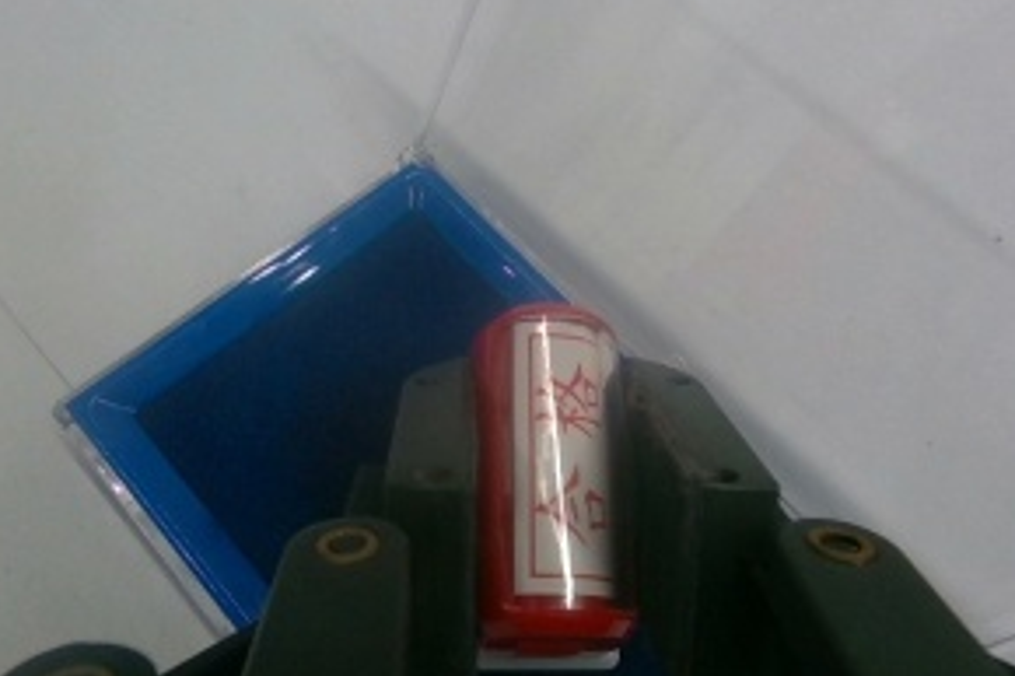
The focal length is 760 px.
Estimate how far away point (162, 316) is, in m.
0.157
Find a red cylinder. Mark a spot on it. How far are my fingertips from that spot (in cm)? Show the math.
Where the fingertips would meet: at (538, 428), depth ≈ 11.2 cm
Red cylinder: at (554, 614), depth ≈ 8.4 cm
Ahead = object depth − fingertip depth = 8.4 − 11.2 = -2.8 cm
Right of the fingertips ≈ 0.0 cm
Down from the fingertips ≈ 1.9 cm
Total distance = √(ahead² + right² + down²) = √((-2.8)² + 0.0² + 1.9²) = 3.4 cm
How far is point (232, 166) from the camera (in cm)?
17.2
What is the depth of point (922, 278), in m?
0.173
